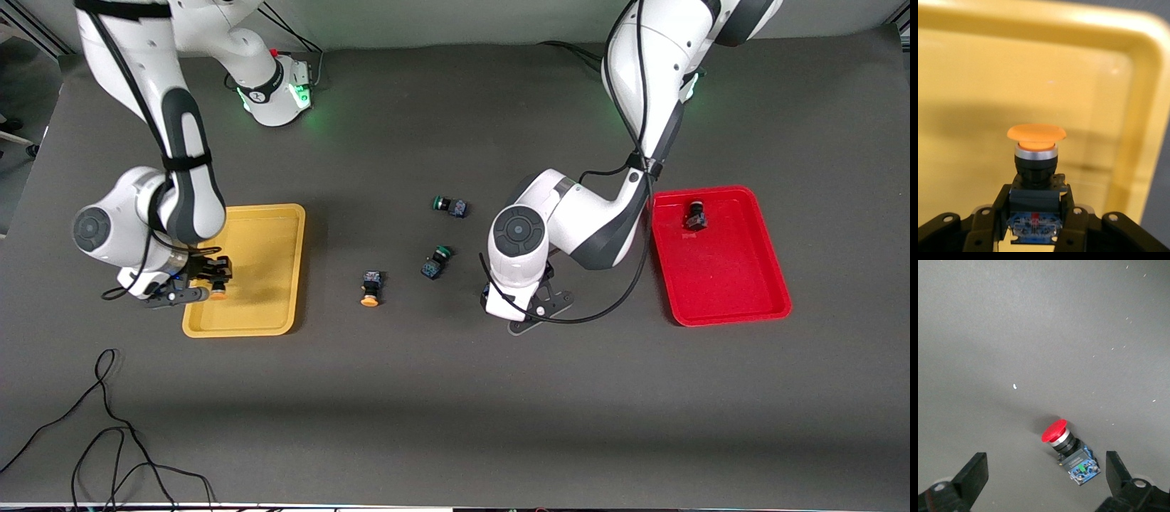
the red-capped button @ (1066,448) camera range ... 9.5 inches
the spot at (991,294) ↔ the red-capped button @ (1066,448) distance ... 8.4 inches
depth to the spot at (1014,331) ... 10.4 inches
distance between the spot at (1014,331) and the spot at (1160,307) ... 7.1 inches
real distance the spot at (1083,415) to the spot at (954,474) ... 8.1 inches
Euclidean distance the spot at (1024,495) to the spot at (927,417) ... 6.9 inches
